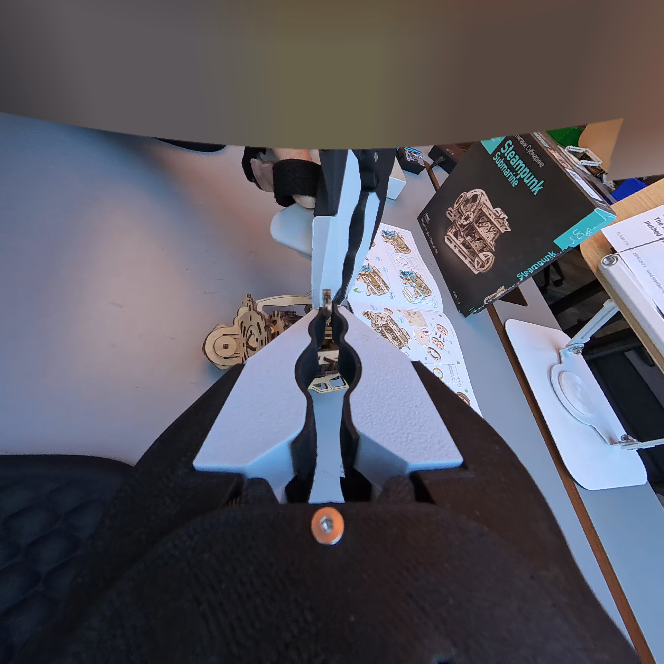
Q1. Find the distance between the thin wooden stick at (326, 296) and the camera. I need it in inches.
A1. 5.6

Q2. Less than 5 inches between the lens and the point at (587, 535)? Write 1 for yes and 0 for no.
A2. 0

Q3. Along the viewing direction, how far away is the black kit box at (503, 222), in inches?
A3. 12.9

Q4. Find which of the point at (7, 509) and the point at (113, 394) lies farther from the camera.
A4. point at (113, 394)

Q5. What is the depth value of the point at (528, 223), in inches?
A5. 11.9

